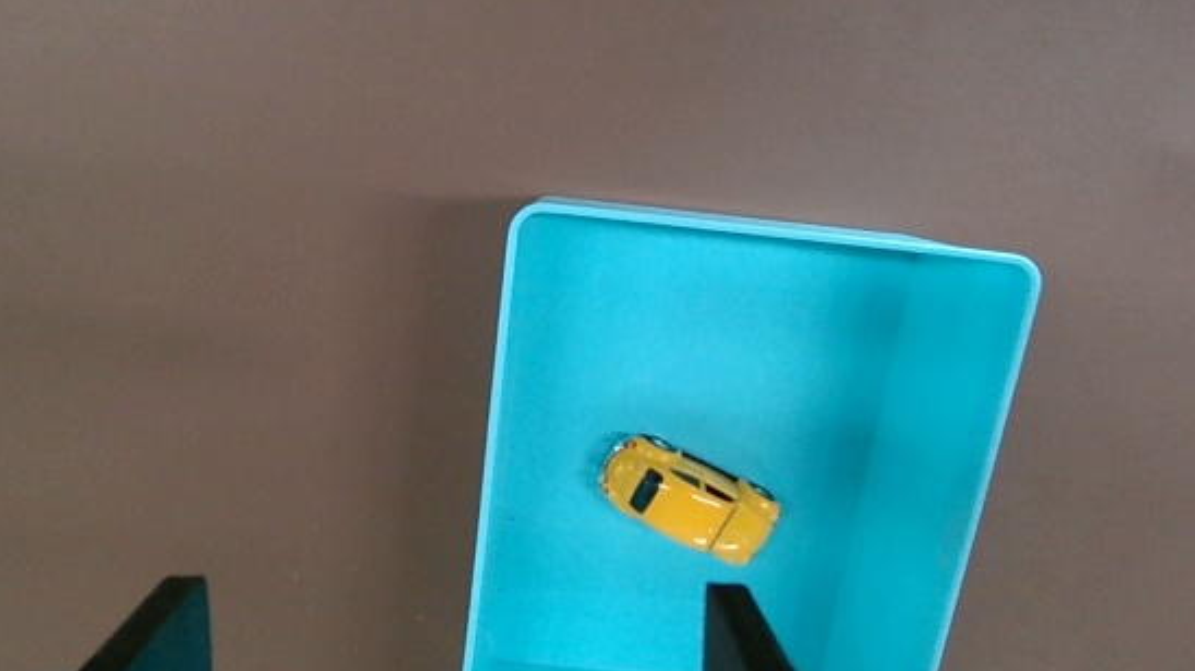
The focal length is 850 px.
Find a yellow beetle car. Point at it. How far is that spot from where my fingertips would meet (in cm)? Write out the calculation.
Where the fingertips would meet: at (464, 602), depth ≈ 16.4 cm
Yellow beetle car: at (692, 499), depth ≈ 47.1 cm
Forward = object depth - fingertip depth = 47.1 - 16.4 = 30.7 cm
Right of the fingertips ≈ 10.7 cm
Down from the fingertips ≈ 5.5 cm
Straight-line distance = √(forward² + right² + down²) = √(30.7² + 10.7² + 5.5²) = 33.0 cm
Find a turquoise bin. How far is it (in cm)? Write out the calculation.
Location: (831, 362)
Opposite edges: (483, 493), (969, 545)
Apparent span = √((969 - 483)² + (545 - 493)²) = 489 px
Physical span ≈ 26.3 cm
Depth = focal length × physical span / apparent span = 850 × 26.3 / 489 = 45.7 cm
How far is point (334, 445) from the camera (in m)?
0.506
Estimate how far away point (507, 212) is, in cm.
47.1
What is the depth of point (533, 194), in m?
0.468
